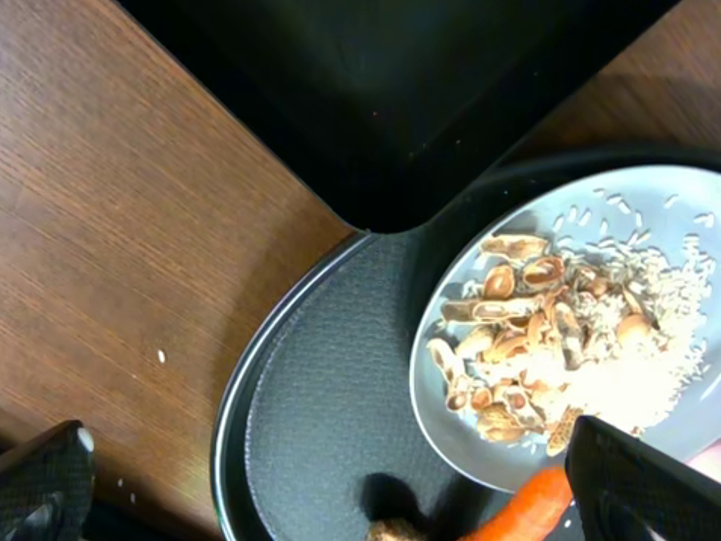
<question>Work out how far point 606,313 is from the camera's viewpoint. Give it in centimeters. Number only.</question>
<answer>23.5</answer>
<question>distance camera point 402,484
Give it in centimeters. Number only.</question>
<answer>29.1</answer>
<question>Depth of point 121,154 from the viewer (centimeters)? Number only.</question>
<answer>19.9</answer>
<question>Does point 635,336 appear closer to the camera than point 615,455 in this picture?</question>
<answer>No</answer>
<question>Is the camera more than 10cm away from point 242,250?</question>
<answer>Yes</answer>
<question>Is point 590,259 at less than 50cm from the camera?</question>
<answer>Yes</answer>
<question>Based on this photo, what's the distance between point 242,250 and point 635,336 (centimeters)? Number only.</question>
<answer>19.0</answer>
